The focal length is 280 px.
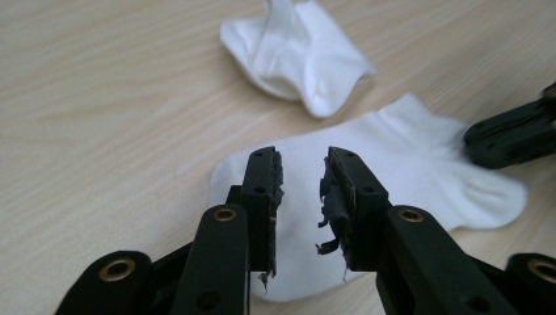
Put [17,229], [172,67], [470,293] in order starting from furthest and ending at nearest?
[172,67] > [17,229] > [470,293]

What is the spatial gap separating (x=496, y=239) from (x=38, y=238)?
0.749ft

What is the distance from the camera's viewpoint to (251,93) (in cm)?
18.4

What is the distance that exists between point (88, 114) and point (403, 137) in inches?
7.41

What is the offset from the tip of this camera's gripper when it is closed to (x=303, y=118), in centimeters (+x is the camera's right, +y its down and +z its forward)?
(0.6, -3.1, 6.7)

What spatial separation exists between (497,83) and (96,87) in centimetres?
29.5

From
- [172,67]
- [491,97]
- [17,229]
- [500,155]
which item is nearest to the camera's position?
[17,229]

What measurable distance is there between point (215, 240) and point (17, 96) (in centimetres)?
17.5

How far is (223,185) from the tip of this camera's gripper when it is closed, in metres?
0.053

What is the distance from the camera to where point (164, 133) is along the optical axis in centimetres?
15.9

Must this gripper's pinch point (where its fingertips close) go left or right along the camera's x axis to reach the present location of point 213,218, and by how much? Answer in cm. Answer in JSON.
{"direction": "left", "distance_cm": 2.5}

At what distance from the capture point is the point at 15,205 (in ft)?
0.423

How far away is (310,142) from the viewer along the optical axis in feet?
0.559

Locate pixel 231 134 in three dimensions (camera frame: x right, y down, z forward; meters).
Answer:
(-0.026, -0.013, 0.166)

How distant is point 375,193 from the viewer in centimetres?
7.4

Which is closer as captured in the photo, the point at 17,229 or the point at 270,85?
the point at 17,229

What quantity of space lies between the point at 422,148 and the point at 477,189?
40 millimetres

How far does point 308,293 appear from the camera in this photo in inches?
5.04

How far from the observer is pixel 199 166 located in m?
0.152

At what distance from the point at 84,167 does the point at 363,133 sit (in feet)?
0.520

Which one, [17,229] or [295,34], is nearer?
[17,229]

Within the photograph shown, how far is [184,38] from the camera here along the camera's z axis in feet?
0.661

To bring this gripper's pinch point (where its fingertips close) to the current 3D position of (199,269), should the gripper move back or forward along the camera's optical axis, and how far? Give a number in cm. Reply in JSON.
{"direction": "back", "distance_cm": 6.3}

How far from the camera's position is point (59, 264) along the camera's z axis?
11.9cm

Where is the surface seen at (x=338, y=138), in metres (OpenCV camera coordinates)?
(0.038, -0.011, 0.175)

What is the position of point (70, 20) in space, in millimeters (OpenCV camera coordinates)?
(-143, -94, 194)

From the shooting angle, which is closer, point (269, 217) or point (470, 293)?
point (470, 293)
